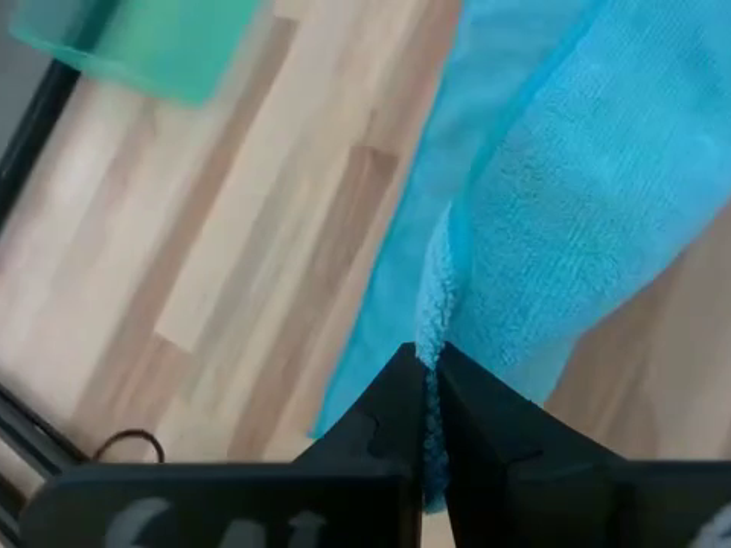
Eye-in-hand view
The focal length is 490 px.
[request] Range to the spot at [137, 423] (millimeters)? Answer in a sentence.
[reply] Along the camera's viewing axis, the spot at [137, 423] is 357 mm out.
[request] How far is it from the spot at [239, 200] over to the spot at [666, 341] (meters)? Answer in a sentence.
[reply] Measured in 3D, the distance from the spot at [239, 200] to the spot at [666, 341] is 0.290 m.
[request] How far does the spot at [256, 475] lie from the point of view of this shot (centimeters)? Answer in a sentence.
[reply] The spot at [256, 475] appears at a camera distance of 3.5 cm.
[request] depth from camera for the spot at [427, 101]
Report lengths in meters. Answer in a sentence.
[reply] The estimated depth of the spot at [427, 101] from the camera is 0.329 m.
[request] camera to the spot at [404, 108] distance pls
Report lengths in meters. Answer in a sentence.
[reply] Looking through the camera, the spot at [404, 108] is about 0.335 m away.
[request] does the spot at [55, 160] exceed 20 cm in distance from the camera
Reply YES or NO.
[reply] YES
